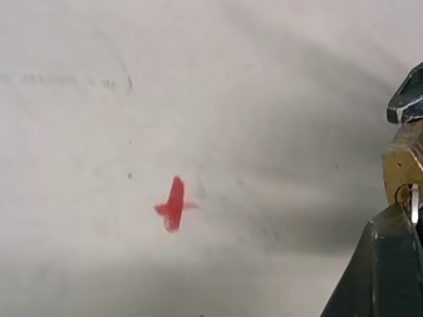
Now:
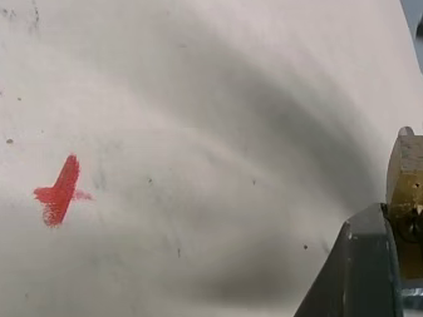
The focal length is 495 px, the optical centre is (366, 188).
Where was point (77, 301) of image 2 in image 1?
[200, 282]
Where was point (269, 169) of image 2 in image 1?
[348, 151]
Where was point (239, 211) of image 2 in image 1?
[325, 192]
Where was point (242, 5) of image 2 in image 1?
[297, 13]
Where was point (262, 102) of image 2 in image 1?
[332, 93]
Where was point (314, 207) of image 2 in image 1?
hidden
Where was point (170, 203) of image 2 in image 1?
[261, 197]
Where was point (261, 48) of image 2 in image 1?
[322, 45]
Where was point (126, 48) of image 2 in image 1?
[201, 82]
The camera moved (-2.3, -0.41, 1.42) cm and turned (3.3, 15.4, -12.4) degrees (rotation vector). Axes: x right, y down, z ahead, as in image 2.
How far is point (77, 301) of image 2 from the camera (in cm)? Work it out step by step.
Same point in image 1: (200, 282)
Lens distortion: too large to triangulate
Estimated depth ≈ 9.3 cm
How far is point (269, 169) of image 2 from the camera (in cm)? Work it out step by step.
Same point in image 1: (348, 151)
Lens distortion: small
With the camera's turn undone = (348, 151) rotated by (-3.3, -15.4, 12.4) degrees = (217, 161)
Disparity in x = 217 − 269 = -52 px
Pixels from centre = 217 − 366 = -149 px
Depth = (focal length × move right − pixels from centre × move ahead) / disparity = (495 × (-2.3) − (-149) × 1.42) / (-52) = (-1138.5 − (-211.58)) / (-52) = -926.92 / (-52) = 17.8 cm
